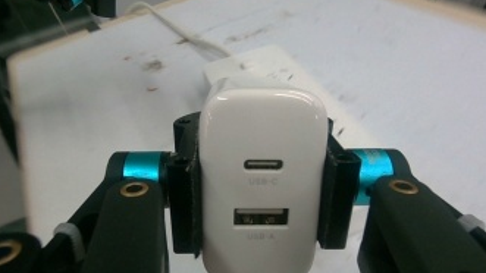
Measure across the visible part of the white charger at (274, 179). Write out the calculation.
Real span: about 3.3 cm
Edge pixels: (201, 179), (320, 179)
Apparent span = 320 - 201 = 119 px
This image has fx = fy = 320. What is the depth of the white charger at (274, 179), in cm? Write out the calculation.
Distance = focal length * real span / apparent span = 320 * 3.3 / 119 = 8.9 cm
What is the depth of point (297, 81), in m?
0.290
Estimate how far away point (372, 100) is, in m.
0.303
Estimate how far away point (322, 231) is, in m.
0.092
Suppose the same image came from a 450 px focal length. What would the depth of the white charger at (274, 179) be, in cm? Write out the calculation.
Distance = focal length * real span / apparent span = 450 * 3.3 / 119 = 12.5 cm
